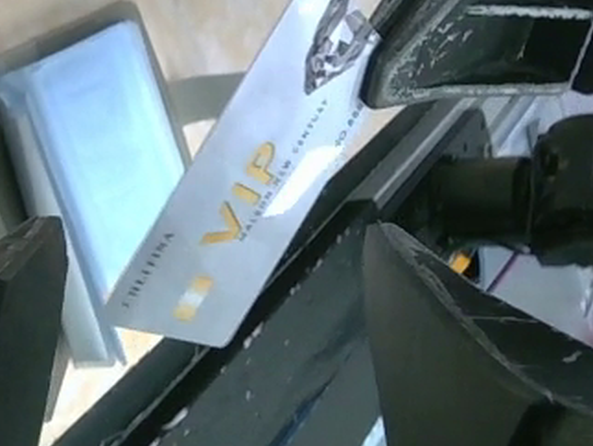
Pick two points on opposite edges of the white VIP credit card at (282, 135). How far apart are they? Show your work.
Physical span ~ 8.6 cm
Opposite edges: (160, 334), (360, 9)
Span in the image = sqrt((360 - 160)**2 + (334 - 9)**2) = 382 px
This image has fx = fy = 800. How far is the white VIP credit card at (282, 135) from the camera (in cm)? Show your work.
Depth = focal length * physical span / span in the image = 800 * 8.6 / 382 = 18.0 cm
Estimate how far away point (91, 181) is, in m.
0.31
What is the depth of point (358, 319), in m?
0.48
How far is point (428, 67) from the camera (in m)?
0.20
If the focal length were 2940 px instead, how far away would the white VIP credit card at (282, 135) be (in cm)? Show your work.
Depth = focal length * physical span / span in the image = 2940 * 8.6 / 382 = 66.2 cm
